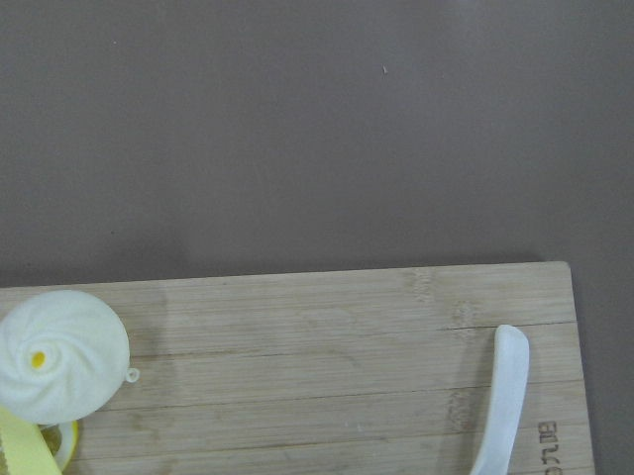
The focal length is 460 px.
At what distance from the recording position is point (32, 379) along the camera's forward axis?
19.1cm

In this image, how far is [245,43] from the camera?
0.909 ft

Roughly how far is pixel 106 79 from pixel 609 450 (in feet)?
1.173

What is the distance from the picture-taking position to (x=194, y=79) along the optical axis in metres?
0.271

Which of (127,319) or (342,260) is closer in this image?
(127,319)

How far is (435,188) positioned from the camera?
273mm

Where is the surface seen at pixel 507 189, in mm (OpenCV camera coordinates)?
(114, -30, 276)

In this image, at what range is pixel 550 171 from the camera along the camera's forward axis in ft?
0.919

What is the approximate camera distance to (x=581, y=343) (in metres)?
0.266

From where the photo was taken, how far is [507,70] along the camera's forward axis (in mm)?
288

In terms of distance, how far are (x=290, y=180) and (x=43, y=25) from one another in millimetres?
172

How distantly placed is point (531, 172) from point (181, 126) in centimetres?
21.0

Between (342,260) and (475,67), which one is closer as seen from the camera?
(342,260)

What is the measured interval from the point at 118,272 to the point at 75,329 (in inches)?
2.19

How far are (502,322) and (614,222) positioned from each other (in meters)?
0.101

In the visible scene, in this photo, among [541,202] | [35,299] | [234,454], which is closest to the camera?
[35,299]

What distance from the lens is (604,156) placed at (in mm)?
284

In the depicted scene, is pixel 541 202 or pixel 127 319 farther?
pixel 541 202

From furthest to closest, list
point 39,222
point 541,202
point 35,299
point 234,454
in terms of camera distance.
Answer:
point 541,202 → point 39,222 → point 234,454 → point 35,299

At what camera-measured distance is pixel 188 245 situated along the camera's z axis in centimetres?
25.7

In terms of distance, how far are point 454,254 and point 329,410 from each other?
0.368 ft

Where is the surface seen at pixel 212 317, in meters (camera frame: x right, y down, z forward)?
(-0.055, 0.040, 0.239)

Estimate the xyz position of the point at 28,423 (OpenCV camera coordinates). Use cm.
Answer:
(-13.6, 8.6, 21.5)
